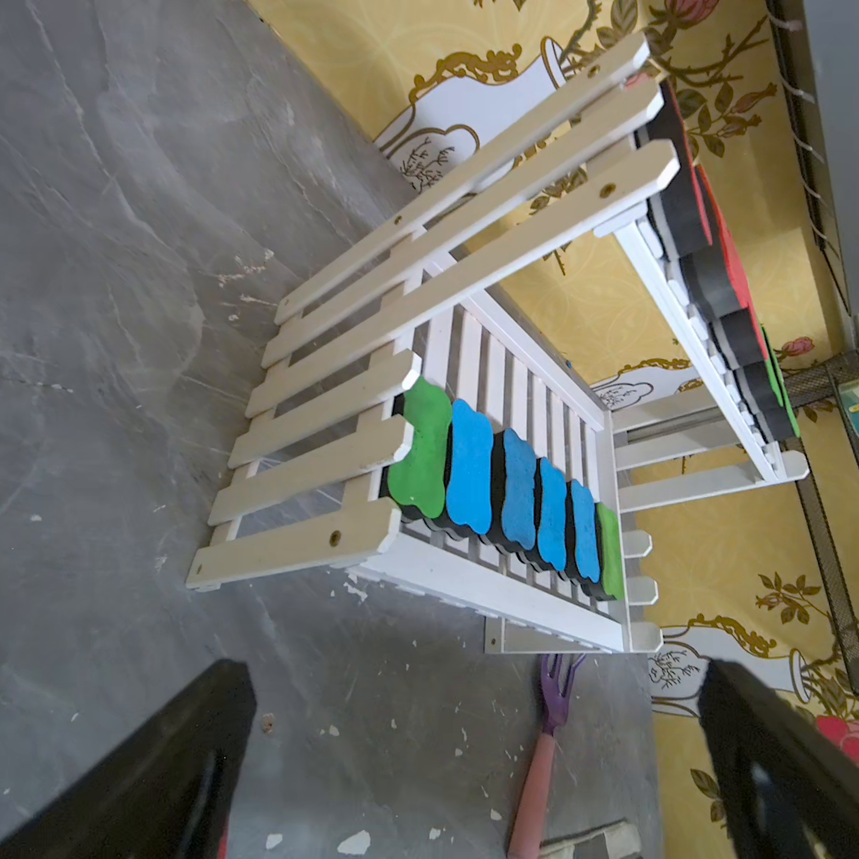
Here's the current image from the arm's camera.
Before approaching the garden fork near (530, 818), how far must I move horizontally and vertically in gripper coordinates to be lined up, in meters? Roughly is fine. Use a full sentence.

The in-plane displacement from the gripper axis to the garden fork near (530, 818) amounts to 0.06 meters right and 0.41 meters down.

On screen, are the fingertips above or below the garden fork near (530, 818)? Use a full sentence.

In the image, the fingertips are above the garden fork near (530, 818).

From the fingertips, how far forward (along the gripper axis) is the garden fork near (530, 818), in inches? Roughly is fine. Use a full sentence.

Measured along the approach axis, the fingertips are short of the garden fork near (530, 818) by 7 inches.

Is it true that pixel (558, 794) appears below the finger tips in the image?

Yes.

